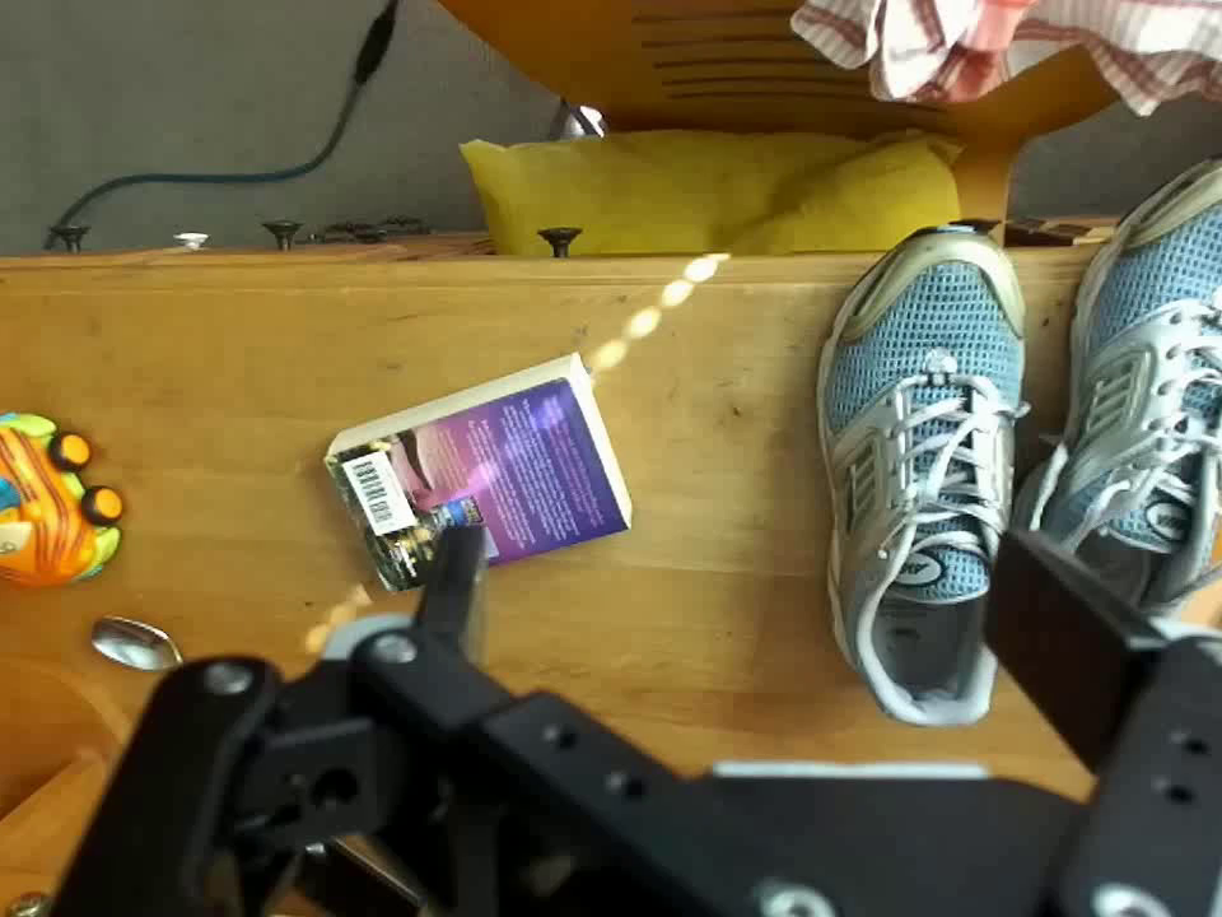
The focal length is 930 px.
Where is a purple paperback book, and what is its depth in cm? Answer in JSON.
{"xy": [512, 465], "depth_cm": 56.4}
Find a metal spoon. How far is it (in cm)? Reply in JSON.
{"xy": [135, 643], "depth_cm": 68.7}
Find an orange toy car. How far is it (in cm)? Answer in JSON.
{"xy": [35, 502], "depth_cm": 62.6}
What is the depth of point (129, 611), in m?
0.697
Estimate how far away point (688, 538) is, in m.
0.588
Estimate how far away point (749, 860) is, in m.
0.073
